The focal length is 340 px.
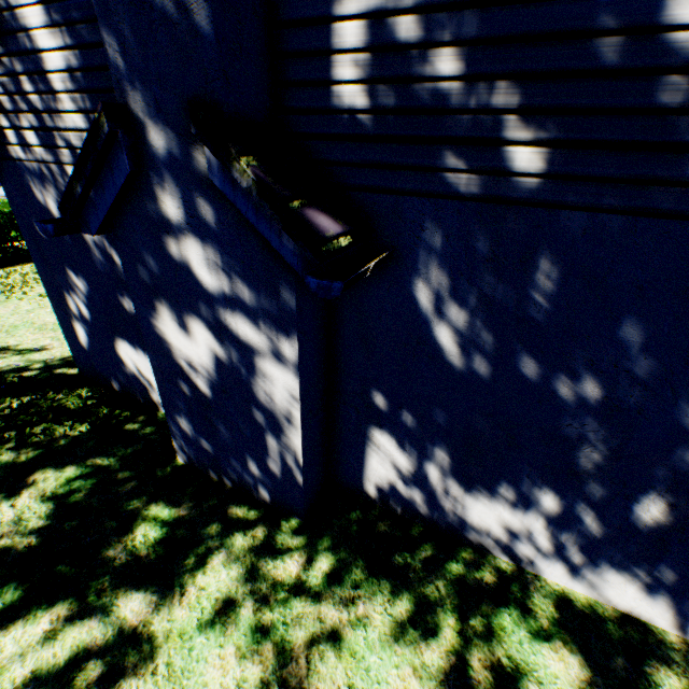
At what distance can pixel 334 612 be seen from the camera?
324 cm

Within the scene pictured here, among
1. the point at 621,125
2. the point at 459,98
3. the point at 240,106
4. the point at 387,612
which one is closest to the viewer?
the point at 621,125

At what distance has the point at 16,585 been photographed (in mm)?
3348

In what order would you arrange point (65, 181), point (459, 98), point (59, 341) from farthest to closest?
point (59, 341)
point (65, 181)
point (459, 98)

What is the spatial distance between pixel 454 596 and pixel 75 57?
6.35m

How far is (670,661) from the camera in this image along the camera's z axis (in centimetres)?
301

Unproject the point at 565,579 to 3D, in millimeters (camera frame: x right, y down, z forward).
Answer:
(2228, 2369, 3469)

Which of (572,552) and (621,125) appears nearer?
(621,125)

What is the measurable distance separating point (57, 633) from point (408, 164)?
4881mm

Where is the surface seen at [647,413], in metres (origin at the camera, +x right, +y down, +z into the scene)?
(2.18, 0.50, 2.47)

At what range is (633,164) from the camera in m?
1.94

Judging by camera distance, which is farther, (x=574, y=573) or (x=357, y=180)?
(x=574, y=573)

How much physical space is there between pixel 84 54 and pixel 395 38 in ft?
9.98

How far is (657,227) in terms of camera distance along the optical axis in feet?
6.61

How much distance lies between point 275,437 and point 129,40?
10.8 ft

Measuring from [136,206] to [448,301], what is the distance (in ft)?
9.00

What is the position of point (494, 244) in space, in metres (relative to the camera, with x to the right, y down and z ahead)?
(1.06, -0.70, 2.42)

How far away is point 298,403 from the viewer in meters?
3.14

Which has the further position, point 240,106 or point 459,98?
point 240,106

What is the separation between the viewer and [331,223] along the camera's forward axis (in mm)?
2355

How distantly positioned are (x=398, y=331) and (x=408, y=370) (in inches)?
15.9

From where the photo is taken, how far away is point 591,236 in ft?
7.10

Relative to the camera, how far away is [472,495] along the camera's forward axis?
352 cm
